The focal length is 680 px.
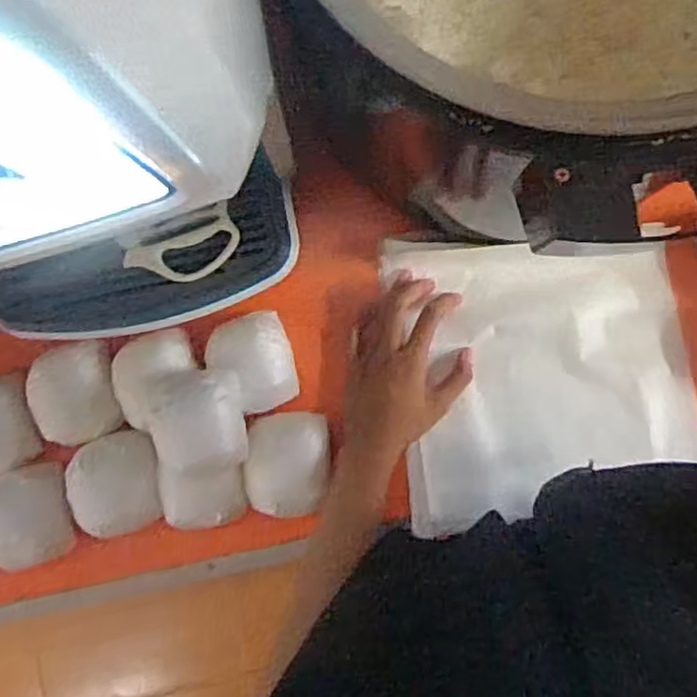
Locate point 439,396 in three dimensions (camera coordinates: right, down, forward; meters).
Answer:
(0.081, 0.041, 0.615)

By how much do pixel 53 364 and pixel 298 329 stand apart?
0.212 m

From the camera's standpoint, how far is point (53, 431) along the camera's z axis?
614mm

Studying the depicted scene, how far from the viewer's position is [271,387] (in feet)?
1.970

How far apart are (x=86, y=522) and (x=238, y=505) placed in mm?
124

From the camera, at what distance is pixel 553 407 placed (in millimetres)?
625

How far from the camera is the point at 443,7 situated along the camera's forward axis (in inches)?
16.90

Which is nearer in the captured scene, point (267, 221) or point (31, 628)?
point (267, 221)

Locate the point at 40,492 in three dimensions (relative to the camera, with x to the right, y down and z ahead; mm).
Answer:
(-265, 122, 620)

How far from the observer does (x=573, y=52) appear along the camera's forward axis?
424mm

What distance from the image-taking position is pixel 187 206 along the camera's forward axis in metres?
0.257

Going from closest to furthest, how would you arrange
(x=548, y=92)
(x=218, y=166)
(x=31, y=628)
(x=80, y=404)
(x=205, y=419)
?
(x=218, y=166) → (x=548, y=92) → (x=205, y=419) → (x=80, y=404) → (x=31, y=628)

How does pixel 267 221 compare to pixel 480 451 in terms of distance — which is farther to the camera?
pixel 480 451

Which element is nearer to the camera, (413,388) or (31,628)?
(413,388)

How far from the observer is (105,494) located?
0.572 metres

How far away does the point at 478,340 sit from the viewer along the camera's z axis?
2.069 feet

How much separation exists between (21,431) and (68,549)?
0.368 ft

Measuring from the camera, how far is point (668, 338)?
0.617 m

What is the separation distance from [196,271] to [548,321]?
1.045ft

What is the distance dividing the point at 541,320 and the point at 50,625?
50.65 inches

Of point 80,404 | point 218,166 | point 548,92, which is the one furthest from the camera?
point 80,404

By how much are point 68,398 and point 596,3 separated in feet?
1.713

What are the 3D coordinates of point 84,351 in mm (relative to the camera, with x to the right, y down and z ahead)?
(-228, 1, 603)
